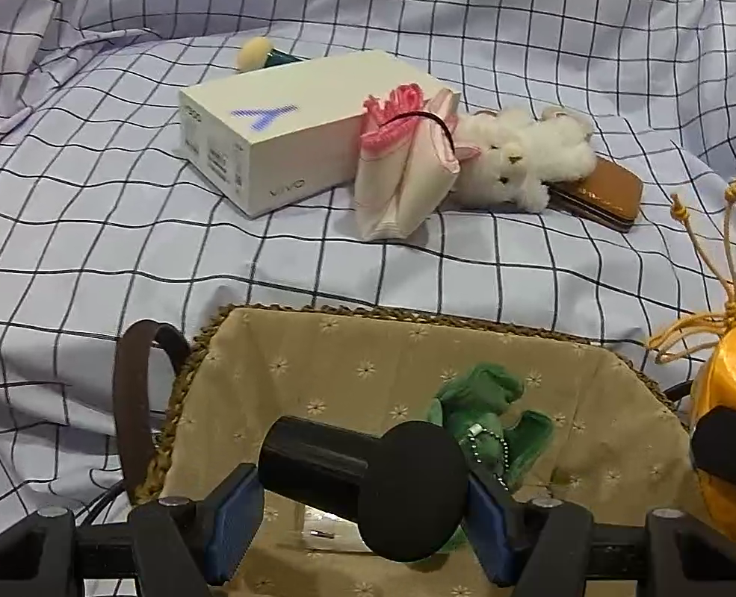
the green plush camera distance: 25.7 cm.
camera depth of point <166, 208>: 32.3 cm.
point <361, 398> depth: 29.6 cm.
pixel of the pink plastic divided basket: Not visible.
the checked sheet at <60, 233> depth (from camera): 30.5 cm.
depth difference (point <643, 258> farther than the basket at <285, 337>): 6.1 cm.
